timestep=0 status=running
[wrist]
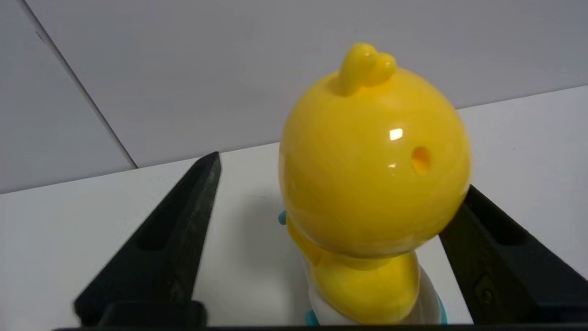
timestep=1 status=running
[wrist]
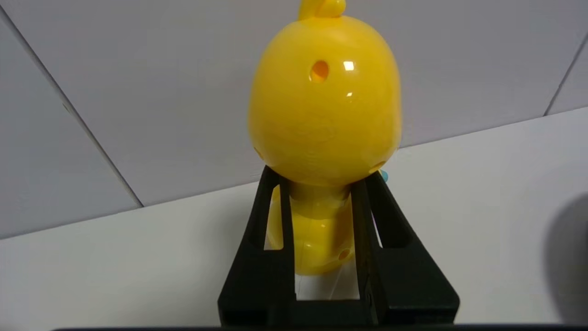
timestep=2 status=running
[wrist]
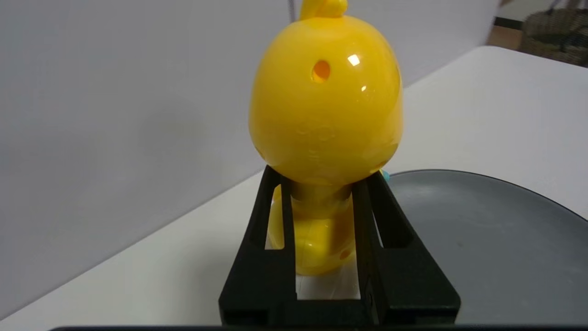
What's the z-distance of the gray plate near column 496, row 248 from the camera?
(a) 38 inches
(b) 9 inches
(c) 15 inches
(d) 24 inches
b
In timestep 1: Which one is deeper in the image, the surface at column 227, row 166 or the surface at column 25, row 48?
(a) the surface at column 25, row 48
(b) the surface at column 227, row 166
b
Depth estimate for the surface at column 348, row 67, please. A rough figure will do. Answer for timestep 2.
3 inches
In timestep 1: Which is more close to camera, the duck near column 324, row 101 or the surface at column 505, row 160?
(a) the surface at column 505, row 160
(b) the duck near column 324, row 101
b
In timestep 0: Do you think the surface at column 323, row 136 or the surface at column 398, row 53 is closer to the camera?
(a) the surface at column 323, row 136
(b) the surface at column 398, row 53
a
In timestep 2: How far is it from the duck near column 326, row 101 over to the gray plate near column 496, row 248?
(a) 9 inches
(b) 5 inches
a
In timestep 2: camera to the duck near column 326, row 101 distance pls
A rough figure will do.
3 inches
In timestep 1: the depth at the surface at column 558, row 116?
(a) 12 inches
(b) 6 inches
a
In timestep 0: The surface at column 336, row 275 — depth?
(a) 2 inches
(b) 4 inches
b
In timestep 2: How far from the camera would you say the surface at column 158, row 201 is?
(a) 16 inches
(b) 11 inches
b
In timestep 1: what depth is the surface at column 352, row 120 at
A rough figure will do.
3 inches
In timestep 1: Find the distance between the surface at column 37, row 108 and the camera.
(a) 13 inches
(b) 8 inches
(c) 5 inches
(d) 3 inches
b
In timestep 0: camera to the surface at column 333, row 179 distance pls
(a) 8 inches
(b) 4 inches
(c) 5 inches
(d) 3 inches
d
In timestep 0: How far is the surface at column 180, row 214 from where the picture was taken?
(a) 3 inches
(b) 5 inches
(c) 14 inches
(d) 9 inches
a
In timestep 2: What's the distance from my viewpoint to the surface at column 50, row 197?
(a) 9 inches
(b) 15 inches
a
